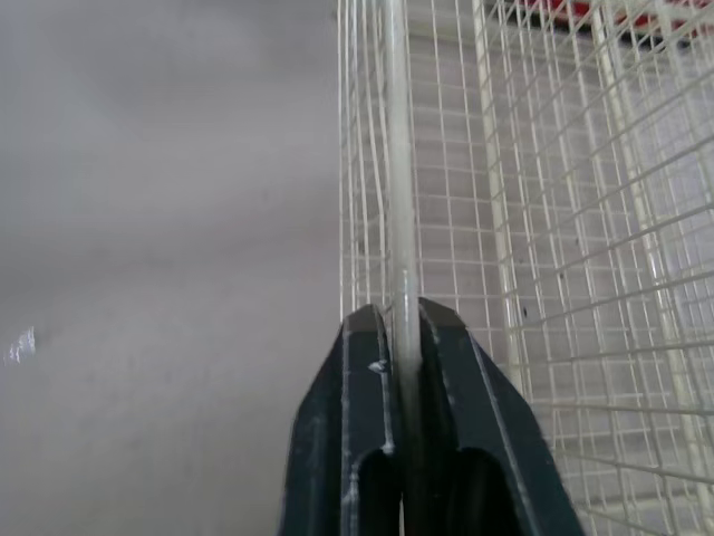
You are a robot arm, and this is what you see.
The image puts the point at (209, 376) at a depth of 6.3 in.
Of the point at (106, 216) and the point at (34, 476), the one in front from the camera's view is the point at (34, 476).
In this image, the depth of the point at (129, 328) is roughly 6.2 in.
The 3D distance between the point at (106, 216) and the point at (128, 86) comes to 2.2 in.
